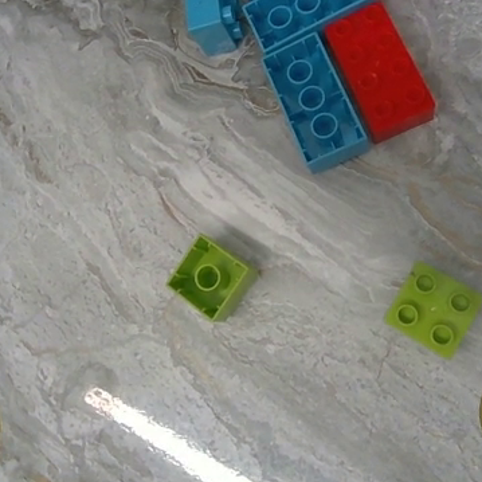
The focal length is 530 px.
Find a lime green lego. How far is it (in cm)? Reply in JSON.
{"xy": [435, 309], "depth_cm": 22.7}
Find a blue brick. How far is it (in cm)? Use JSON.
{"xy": [330, 136], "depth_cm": 25.6}
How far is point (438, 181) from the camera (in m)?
0.256
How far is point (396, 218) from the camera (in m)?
0.259
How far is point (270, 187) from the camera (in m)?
0.281
